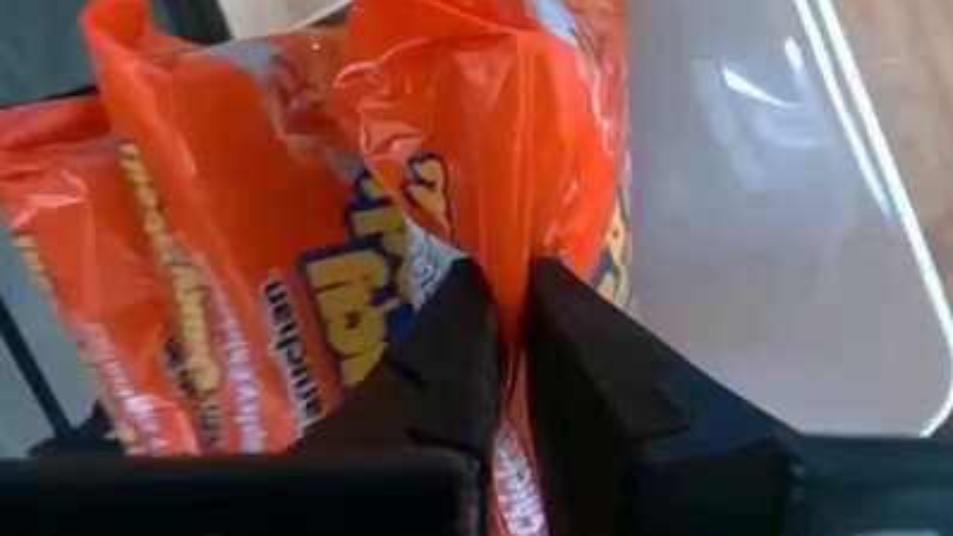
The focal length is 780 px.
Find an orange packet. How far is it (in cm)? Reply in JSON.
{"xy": [82, 199], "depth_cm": 14.2}
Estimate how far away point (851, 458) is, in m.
0.04
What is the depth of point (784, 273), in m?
0.23
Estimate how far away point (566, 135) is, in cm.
10.1
